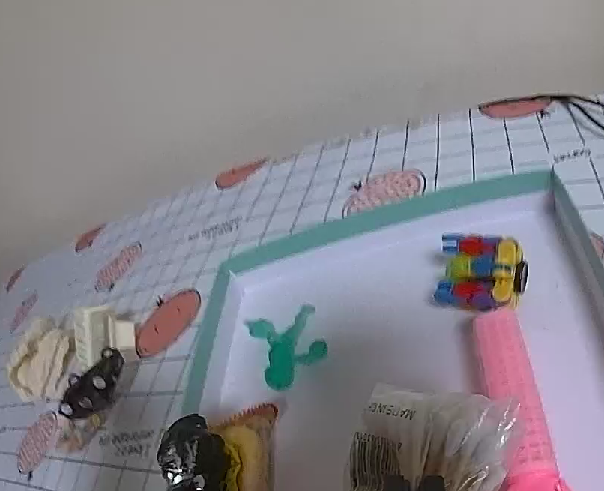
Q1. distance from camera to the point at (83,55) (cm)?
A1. 52.9 centimeters

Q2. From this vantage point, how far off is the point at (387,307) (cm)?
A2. 26.1 centimeters

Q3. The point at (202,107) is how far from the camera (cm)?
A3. 53.3 centimeters

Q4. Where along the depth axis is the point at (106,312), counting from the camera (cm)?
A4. 36.4 centimeters

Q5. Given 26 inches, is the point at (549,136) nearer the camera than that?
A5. yes

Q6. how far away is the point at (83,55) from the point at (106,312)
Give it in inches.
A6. 14.8 inches

